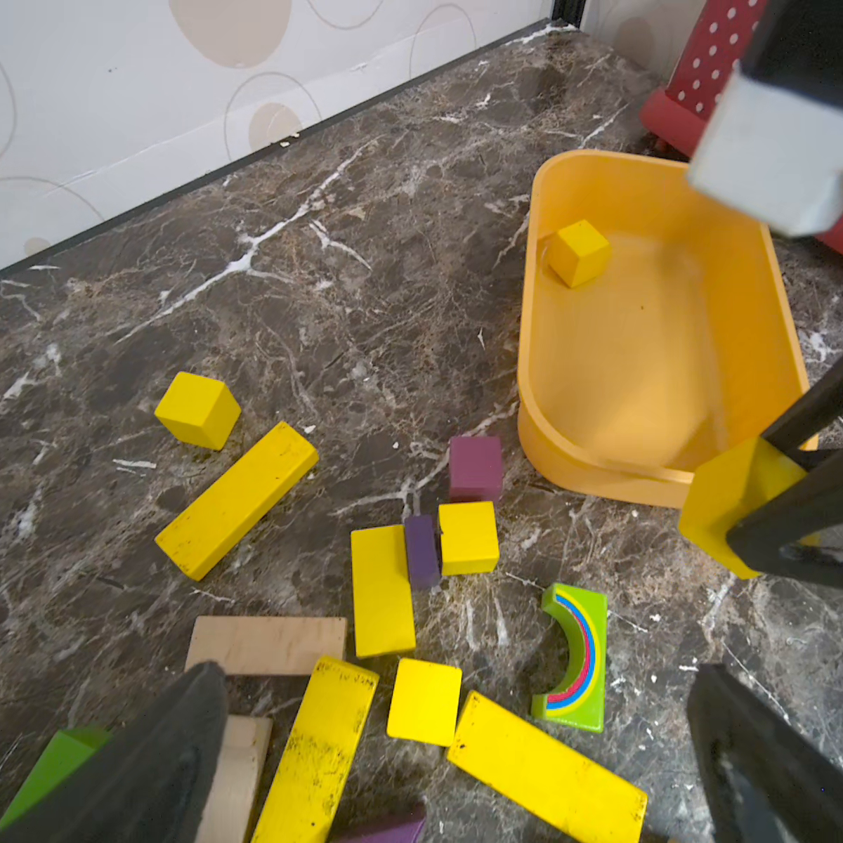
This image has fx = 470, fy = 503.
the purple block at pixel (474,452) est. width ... 3.0 cm
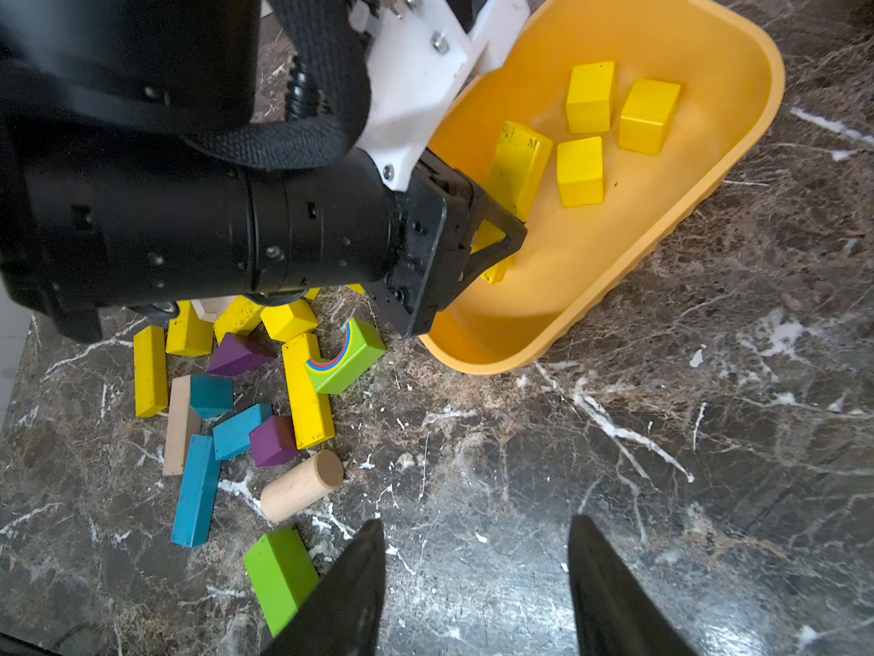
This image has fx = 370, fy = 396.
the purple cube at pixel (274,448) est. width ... 3.5 cm
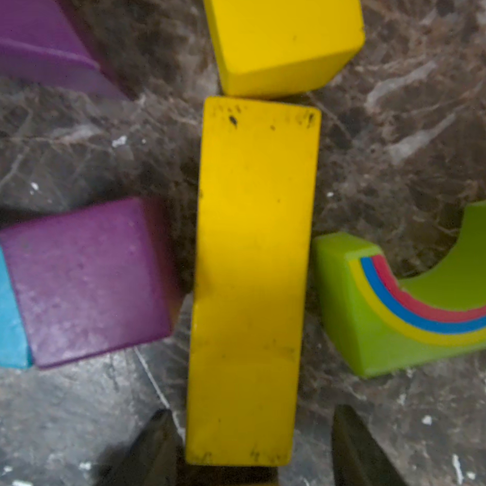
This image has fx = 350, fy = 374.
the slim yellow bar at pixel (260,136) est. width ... 2.9 cm
